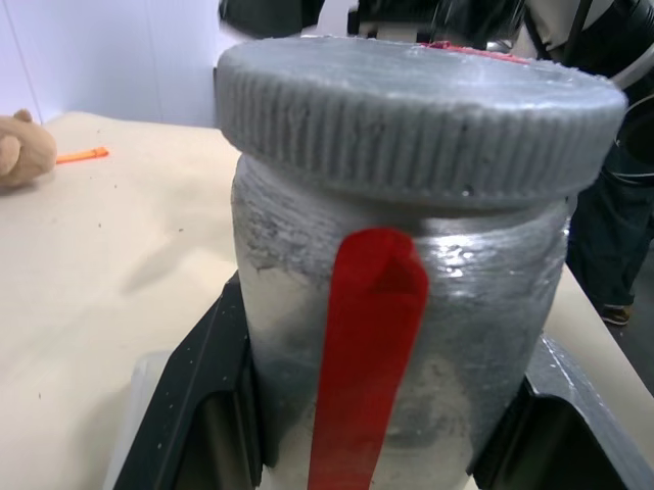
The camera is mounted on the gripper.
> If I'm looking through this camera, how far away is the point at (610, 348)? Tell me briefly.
I'd estimate 0.330 m.
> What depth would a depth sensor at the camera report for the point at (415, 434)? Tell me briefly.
Roughly 0.059 m from the viewpoint.
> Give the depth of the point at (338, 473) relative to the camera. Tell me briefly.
Looks like 0.063 m.
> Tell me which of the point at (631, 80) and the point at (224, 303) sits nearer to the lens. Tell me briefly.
Going with the point at (224, 303).
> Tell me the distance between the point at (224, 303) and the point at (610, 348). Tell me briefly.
About 0.368 m.
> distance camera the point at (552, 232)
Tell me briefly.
It's about 0.056 m away.
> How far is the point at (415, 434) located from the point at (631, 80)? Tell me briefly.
The distance is about 0.295 m.
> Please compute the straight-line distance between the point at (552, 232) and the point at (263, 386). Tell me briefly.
Just about 0.048 m.
